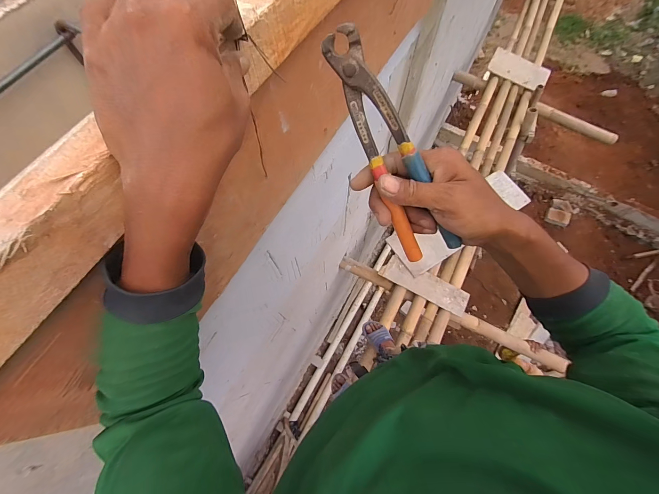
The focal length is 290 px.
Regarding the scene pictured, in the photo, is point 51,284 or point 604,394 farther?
point 604,394

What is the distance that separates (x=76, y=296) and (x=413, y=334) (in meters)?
1.532

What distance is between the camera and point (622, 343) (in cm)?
30.3

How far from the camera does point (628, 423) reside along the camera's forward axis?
0.643ft

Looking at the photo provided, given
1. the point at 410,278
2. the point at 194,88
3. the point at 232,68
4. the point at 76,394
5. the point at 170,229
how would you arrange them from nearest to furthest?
the point at 194,88
the point at 170,229
the point at 232,68
the point at 76,394
the point at 410,278

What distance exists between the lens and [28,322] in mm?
192

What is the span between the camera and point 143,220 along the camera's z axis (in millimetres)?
188

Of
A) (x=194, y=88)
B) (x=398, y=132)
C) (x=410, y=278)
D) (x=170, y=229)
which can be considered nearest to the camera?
(x=194, y=88)

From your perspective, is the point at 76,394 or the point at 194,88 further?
the point at 76,394

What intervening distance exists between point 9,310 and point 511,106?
2.551m

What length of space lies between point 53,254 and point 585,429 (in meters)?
0.382

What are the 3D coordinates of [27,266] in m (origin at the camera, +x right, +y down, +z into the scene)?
(-0.186, 0.012, 0.177)

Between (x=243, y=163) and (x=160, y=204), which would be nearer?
(x=160, y=204)

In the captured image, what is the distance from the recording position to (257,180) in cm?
41.7

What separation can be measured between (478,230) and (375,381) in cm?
29.6

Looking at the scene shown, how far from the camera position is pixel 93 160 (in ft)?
0.608

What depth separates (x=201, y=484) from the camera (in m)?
0.234

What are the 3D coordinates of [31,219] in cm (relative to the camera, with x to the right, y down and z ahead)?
(-17.4, -1.6, 16.8)

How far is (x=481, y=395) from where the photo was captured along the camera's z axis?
0.265m

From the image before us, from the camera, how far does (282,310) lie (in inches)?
39.16

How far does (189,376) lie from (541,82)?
8.932 ft

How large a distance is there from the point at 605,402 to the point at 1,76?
0.562 m

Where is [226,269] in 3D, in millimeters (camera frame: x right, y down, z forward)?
(-163, 35, 455)
